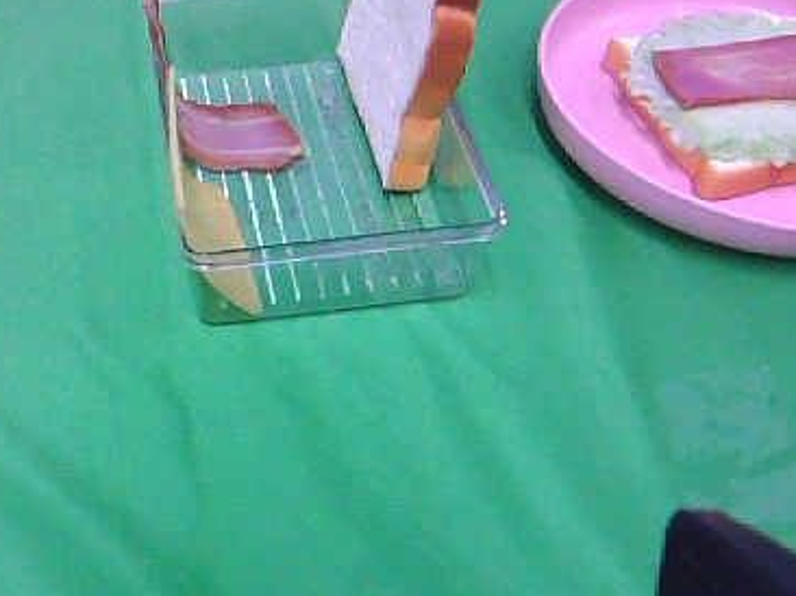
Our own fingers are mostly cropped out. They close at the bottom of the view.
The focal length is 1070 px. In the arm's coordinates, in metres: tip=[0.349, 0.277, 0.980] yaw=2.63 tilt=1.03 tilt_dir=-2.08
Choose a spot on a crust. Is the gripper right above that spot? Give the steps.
Crust: at (718, 181)
Going straight down, the gripper lands: below the image
Error right in the image ~ 0.222 m
Error up in the image ~ 0.303 m
Image right, in the arm's axes = (cos(yaw), sin(yaw)) = (cos(2.63), sin(2.63)) = (-0.872, 0.490)
Image up, in the arm's axes = (-sin(yaw), cos(yaw)) = (-0.490, -0.872)
Move = error right * image right + error up * image up = 0.222 * (-0.872, 0.490) + 0.303 * (-0.490, -0.872) = (-0.342, -0.155) m
Goal = tip + move = (0.349, 0.277) + (-0.342, -0.155) = (0.007, 0.122) m
Length of the move = sqrt((-0.342)**2 + (-0.155)**2) = 0.375 m
Lined up (within 0.02 m)? 0.375 >= 0.02, so no
